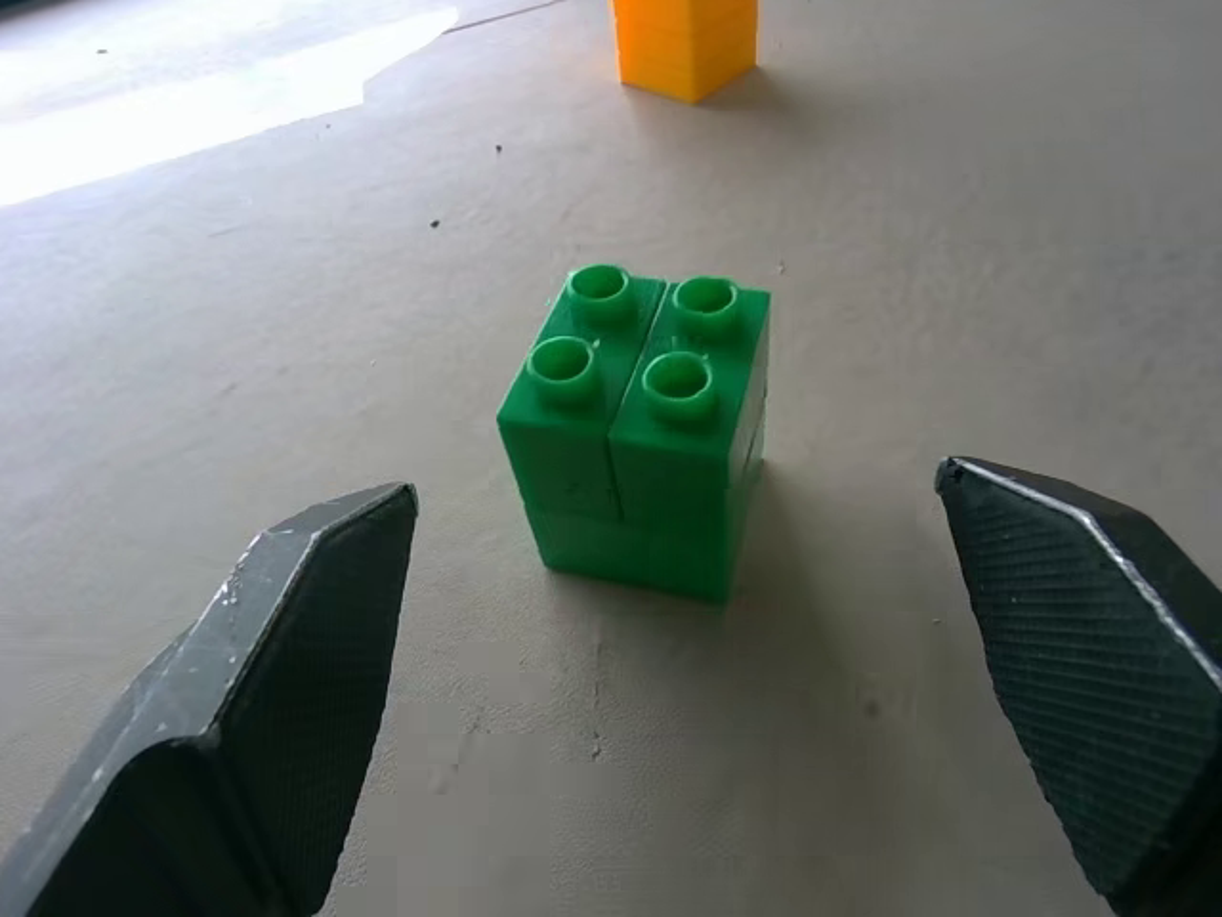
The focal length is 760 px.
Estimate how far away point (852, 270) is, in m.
0.174
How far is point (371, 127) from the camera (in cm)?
24.9
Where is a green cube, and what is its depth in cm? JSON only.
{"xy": [638, 430], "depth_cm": 10.1}
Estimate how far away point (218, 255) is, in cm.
21.3
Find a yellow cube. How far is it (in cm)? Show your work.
Position in the image: (684, 44)
Edge pixels: (617, 51), (757, 51)
Size in pixels = 757 − 617 = 140 px
Real size ≈ 4.5 cm
Depth = focal length × real size / size in pixels = 760 × 4.5 / 140 = 24.4 cm
